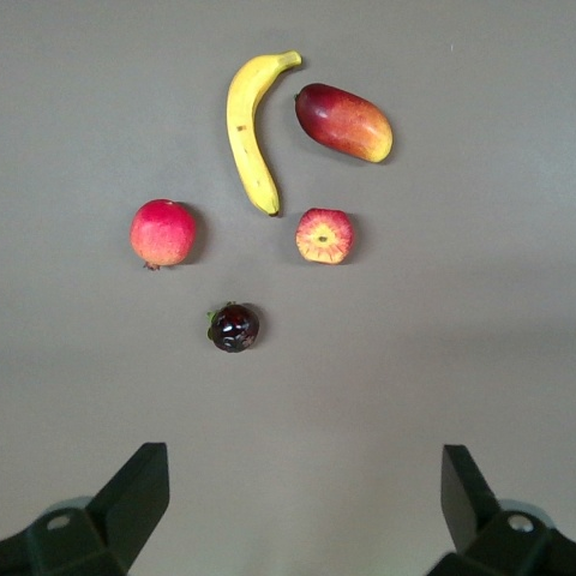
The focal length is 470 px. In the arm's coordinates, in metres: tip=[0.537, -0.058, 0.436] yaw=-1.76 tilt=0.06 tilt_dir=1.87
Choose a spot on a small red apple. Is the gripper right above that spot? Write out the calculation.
Small red apple: pixel (325, 233)
Where the gripper would land: (345, 300)
Offset right in the picture ≈ -0.019 m
Offset up in the picture ≈ 0.086 m
Picture right, in the arm's axes = (cos(yaw), sin(yaw)) = (cos(-1.76), sin(-1.76)) = (-0.188, -0.982)
Picture up, in the arm's axes = (-sin(yaw), cos(yaw)) = (0.982, -0.188)
Move = offset right × picture right + offset up × picture up = -0.019 × (-0.188, -0.982) + 0.086 × (0.982, -0.188) = (0.088, 0.002) m
Target = tip + move = (0.537, -0.058) + (0.088, 0.002) = (0.625, -0.056) m
Distance to move = √(0.088² + 0.002²) = 0.088 m
Lined up (within 0.02 m)? 0.088 ≥ 0.02, so no
